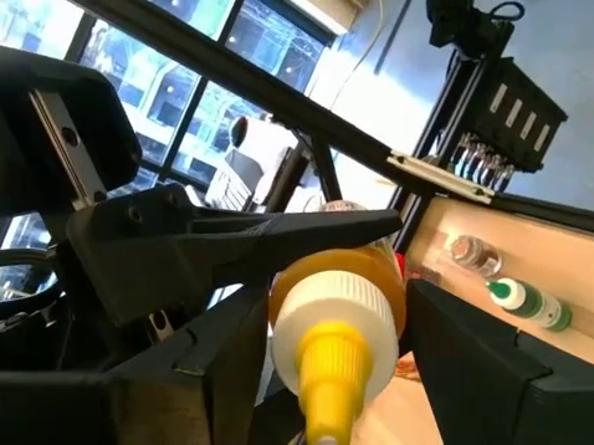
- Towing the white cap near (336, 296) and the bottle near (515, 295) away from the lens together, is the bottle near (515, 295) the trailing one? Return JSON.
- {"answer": "no"}
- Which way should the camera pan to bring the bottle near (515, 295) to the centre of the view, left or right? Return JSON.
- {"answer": "right"}
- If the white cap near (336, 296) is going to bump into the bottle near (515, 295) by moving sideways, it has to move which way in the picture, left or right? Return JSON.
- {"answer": "right"}
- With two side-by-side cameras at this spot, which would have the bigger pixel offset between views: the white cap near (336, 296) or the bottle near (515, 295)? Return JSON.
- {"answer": "the white cap"}
